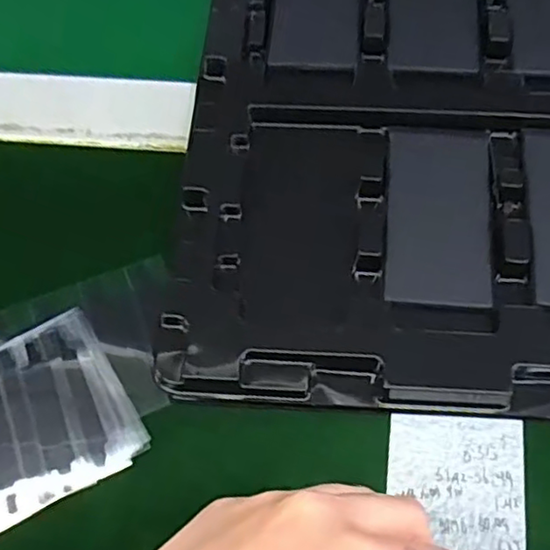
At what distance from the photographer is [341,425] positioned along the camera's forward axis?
0.816 feet

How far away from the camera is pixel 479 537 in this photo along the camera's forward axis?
0.223 m

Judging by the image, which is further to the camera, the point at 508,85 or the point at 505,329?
the point at 508,85

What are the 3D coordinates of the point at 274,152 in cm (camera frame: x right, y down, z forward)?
(0.0, -5.4, 29.7)

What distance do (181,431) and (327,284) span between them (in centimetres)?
8.4

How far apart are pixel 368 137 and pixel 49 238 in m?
0.187

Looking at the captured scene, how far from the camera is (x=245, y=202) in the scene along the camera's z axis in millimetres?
283

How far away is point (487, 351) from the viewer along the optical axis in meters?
0.237

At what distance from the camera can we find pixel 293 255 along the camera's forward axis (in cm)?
27.2

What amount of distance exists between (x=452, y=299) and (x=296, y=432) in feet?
0.269

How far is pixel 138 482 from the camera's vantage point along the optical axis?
241mm

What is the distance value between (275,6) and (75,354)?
204mm

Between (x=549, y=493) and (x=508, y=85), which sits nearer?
(x=549, y=493)

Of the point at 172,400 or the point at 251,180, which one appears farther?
the point at 251,180

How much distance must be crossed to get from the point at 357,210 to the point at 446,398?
9.2cm

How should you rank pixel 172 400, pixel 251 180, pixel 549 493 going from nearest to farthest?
pixel 549 493 → pixel 172 400 → pixel 251 180

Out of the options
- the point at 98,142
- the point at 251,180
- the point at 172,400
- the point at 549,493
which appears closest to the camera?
the point at 549,493

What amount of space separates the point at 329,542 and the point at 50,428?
13.5 centimetres

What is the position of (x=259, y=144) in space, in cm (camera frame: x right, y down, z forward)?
(-0.6, -5.8, 29.7)

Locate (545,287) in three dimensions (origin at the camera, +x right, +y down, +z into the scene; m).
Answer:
(0.109, 0.005, 0.254)

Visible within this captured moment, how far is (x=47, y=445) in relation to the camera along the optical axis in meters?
0.250

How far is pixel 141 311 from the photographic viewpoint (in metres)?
0.275

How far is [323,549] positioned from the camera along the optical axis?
0.168 metres
